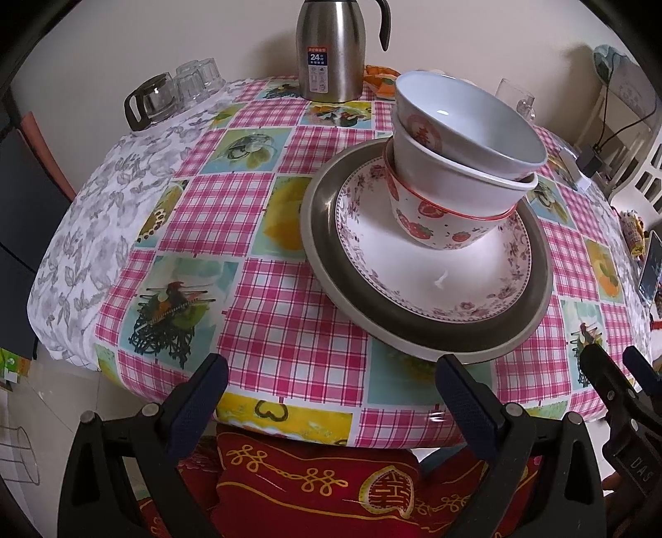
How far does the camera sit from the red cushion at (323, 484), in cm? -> 16.1 cm
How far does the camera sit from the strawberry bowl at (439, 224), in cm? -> 15.9 cm
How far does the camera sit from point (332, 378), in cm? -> 18.5 cm
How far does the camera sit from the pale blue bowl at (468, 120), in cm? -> 15.0 cm
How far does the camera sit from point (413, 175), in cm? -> 14.1 cm
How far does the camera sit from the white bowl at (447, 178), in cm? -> 12.4 cm
